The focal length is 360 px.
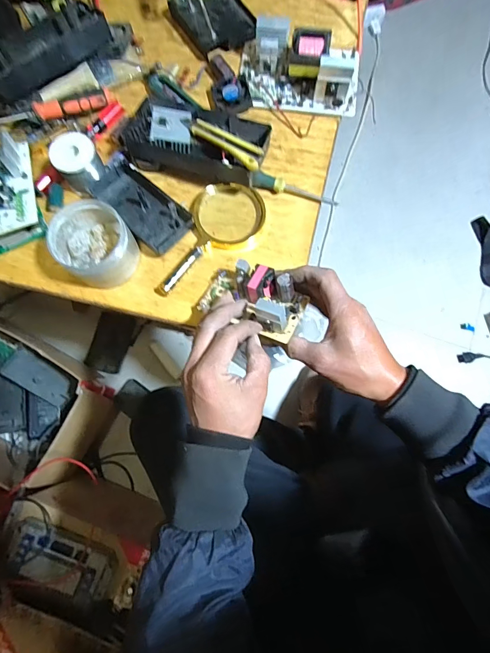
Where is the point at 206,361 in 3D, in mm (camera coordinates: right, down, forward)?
(-35, 32, 332)

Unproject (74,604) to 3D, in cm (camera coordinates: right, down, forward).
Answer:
(-26.7, 43.4, 56.4)

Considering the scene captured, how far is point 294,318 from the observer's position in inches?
15.46

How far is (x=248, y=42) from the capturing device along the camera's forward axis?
1.700 feet

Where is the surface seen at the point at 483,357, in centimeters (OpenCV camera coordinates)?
(62.0, 8.1, 93.7)

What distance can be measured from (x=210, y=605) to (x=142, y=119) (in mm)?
521

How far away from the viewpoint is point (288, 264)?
44.0 cm

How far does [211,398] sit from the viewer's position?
32.9cm

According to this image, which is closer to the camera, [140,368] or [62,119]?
[62,119]

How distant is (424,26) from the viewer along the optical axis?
115.7 cm

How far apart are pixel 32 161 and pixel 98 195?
0.333 ft

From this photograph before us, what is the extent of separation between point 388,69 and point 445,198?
1.516 ft

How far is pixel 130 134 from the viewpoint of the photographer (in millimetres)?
448

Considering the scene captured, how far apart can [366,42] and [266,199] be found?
1099 millimetres

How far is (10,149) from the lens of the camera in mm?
440

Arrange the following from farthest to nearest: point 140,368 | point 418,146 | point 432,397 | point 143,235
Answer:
point 418,146
point 140,368
point 143,235
point 432,397

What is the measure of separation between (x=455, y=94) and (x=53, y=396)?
1443 mm

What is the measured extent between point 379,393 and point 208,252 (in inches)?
9.98

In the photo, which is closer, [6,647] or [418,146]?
[6,647]

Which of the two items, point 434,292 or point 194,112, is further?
point 434,292

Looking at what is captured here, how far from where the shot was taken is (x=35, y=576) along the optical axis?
0.549m

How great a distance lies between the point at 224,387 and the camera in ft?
1.084

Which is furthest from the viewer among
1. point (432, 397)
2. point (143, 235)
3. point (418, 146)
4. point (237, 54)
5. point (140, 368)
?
point (418, 146)
